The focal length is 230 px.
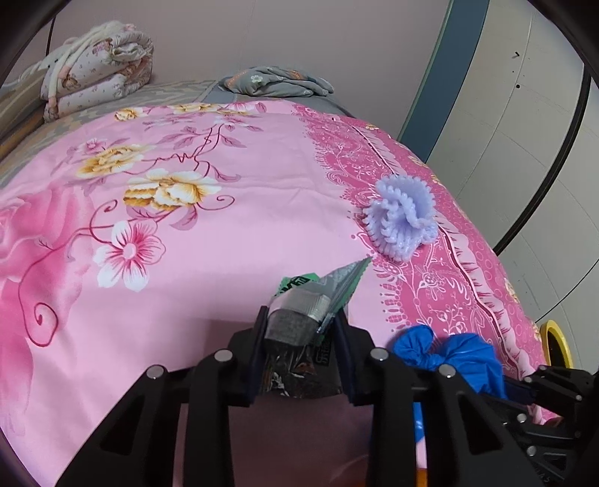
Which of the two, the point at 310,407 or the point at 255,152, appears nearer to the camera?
the point at 310,407

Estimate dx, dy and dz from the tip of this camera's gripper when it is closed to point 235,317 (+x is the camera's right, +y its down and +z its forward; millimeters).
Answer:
(-38, 2, 0)

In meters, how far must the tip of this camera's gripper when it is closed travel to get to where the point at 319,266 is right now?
0.049

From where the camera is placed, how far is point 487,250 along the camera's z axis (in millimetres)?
265

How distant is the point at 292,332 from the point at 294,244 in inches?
3.78

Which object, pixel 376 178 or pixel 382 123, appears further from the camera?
pixel 382 123

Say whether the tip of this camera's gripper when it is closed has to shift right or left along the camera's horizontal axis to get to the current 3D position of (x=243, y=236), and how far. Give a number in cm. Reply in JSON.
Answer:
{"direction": "left", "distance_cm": 4.1}

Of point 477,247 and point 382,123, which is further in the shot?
point 382,123

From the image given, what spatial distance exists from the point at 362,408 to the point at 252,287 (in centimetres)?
10.2

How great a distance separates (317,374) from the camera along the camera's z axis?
0.310 feet

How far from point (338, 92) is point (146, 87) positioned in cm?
120.6

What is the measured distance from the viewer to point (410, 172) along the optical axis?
1.225 feet

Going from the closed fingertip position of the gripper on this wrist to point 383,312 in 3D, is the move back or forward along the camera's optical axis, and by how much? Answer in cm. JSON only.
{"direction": "forward", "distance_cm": 2.4}

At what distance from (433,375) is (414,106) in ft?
5.908

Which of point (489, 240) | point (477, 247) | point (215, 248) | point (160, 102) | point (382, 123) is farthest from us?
point (382, 123)

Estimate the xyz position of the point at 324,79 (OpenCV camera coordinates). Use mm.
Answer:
(158, -1109, 1137)

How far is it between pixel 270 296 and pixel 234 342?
0.058 meters

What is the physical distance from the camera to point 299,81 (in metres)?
0.843

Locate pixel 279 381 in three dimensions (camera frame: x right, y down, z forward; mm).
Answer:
(-9, 58, 94)

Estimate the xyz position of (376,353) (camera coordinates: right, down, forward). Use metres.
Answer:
(0.028, 0.036, 0.076)

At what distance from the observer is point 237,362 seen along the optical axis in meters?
0.075

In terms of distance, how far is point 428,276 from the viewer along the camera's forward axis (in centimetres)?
19.1

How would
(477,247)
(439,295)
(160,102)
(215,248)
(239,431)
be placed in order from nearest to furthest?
(239,431), (215,248), (439,295), (477,247), (160,102)

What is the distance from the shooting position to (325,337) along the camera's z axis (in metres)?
0.096

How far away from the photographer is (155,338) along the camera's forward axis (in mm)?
109

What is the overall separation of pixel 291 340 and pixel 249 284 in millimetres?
68

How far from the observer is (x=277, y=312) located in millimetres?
95
